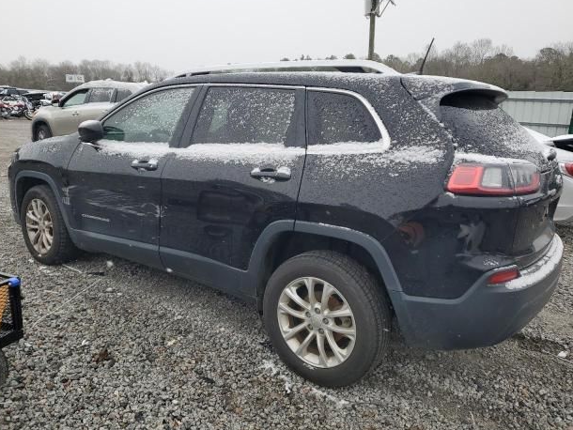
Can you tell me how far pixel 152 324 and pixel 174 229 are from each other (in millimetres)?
691

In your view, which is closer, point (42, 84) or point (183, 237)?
point (183, 237)

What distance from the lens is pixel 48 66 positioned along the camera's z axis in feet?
259

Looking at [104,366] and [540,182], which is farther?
[104,366]

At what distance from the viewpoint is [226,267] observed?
284 centimetres

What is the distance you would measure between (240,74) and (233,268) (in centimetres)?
125

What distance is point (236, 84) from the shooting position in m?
2.97

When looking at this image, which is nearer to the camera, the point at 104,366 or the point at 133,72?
the point at 104,366

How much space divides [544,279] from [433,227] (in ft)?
2.20

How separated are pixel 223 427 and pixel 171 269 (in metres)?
1.27

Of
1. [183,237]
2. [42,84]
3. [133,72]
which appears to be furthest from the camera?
[133,72]

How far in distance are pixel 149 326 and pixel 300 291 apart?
3.97ft

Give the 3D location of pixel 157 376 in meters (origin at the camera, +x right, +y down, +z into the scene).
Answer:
(-0.72, 0.90, 2.59)

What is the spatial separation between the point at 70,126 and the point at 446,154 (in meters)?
11.1

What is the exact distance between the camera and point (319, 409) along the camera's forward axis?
237 centimetres

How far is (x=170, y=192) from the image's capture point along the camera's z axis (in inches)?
118

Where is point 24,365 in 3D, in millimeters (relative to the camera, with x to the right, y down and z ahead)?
(-1477, 851, 2622)

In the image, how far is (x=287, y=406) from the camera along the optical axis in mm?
2389

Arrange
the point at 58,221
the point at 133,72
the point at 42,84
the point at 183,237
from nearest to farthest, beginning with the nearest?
the point at 183,237, the point at 58,221, the point at 42,84, the point at 133,72

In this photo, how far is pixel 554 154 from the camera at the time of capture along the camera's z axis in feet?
9.02

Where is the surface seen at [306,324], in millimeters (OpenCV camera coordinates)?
(111, 598, 2535)

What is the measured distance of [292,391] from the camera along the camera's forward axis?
251cm

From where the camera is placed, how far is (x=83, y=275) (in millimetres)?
3950
